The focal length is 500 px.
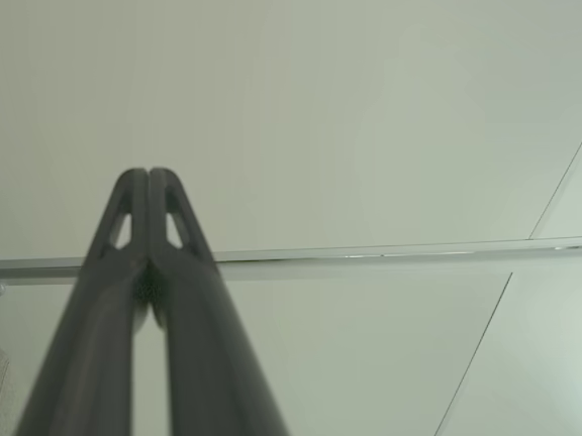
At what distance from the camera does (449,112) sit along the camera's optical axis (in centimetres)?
80.5

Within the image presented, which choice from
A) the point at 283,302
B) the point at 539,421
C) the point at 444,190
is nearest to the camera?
the point at 444,190

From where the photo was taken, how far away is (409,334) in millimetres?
1115

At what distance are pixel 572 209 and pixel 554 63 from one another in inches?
12.28

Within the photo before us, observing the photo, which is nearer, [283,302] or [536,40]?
[536,40]

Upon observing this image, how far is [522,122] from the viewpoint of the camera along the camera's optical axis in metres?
0.85

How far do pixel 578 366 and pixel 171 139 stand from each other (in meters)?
1.08

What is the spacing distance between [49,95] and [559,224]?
35.82 inches

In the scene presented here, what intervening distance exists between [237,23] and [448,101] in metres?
0.34

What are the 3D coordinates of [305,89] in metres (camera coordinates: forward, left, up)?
(0.721, -0.023, 0.185)

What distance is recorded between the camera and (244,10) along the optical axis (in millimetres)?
622

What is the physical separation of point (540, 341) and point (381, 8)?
845 millimetres

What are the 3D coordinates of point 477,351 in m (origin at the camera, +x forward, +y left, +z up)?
(1.193, -0.375, -0.272)

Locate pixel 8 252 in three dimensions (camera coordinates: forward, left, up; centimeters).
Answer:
(78.8, 48.4, -6.9)

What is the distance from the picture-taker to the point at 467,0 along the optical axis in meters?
0.69

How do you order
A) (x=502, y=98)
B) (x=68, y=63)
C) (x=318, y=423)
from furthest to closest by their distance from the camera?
(x=318, y=423) > (x=502, y=98) > (x=68, y=63)

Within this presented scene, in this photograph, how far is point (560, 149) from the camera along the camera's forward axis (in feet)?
2.96

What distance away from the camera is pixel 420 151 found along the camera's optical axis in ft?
2.76

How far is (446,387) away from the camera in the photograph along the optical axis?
4.136ft

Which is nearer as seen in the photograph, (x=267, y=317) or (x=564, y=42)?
(x=564, y=42)

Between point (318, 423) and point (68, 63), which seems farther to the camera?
point (318, 423)

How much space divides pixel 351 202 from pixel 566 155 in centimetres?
35.0

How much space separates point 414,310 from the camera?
3.520 feet
